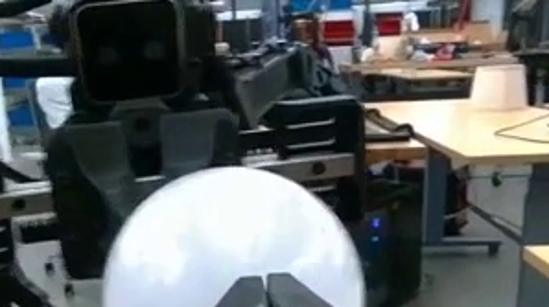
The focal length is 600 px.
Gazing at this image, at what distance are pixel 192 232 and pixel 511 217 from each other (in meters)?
3.606

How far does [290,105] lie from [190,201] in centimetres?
13.1

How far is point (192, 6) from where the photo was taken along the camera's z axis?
0.794ft

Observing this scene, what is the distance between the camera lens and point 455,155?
6.150ft

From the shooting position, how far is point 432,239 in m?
2.996

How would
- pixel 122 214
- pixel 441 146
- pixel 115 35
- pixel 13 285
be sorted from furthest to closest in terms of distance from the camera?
pixel 441 146
pixel 13 285
pixel 115 35
pixel 122 214

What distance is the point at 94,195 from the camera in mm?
207

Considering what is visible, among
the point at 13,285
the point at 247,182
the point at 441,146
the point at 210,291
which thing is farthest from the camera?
the point at 441,146

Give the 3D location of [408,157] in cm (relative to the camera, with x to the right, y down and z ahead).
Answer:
(44.8, 1.7, 211.5)

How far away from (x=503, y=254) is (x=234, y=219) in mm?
3191

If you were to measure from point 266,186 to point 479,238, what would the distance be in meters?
3.306

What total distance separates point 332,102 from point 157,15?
0.263 feet

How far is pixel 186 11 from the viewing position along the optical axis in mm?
237

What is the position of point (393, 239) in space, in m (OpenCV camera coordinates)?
(0.476, 0.357, 2.484)

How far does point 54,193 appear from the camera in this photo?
21.1cm

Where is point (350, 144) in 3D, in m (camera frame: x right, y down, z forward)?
(0.031, -0.003, 0.260)

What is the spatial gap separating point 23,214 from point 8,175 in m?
0.018

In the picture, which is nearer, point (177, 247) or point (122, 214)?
point (177, 247)

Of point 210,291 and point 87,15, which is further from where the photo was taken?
point 87,15

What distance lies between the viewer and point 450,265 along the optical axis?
294.8 cm

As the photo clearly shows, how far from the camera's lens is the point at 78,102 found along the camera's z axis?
9.09 inches

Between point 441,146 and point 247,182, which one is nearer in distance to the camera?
point 247,182

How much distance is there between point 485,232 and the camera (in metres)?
3.332
